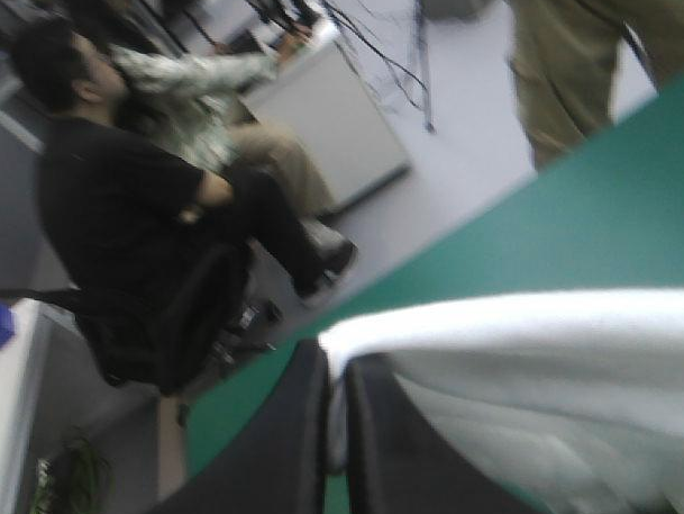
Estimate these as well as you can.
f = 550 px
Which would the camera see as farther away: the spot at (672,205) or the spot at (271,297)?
The spot at (271,297).

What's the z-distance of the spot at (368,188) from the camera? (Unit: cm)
~239 centimetres.

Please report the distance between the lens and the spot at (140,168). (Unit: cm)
~146 centimetres.

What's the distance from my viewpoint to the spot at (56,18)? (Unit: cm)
~147 centimetres.

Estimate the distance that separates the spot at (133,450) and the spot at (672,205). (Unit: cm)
~218 centimetres.

